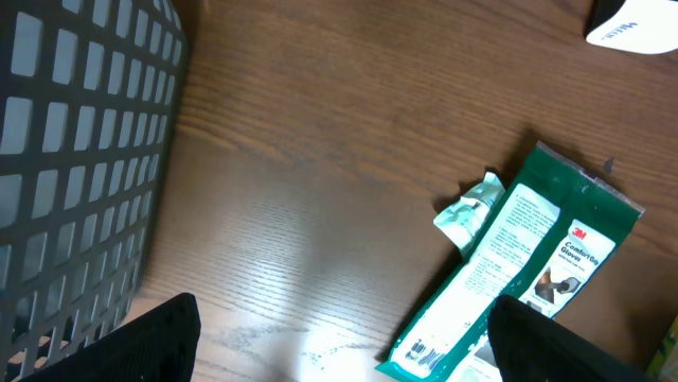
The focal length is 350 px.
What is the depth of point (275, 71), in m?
0.356
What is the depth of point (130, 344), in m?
0.068
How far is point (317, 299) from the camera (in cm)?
39.5
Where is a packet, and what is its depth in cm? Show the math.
Pixel: (460, 221)
Edges: (449, 237), (503, 188)
Size in pixels = sqrt((503 - 449)^2 + (237 - 188)^2) = 73 px
Physical size: about 7.6 cm
Distance from the camera = focal length * physical size / size in pixels = 350 * 7.6 / 73 = 36.4 cm
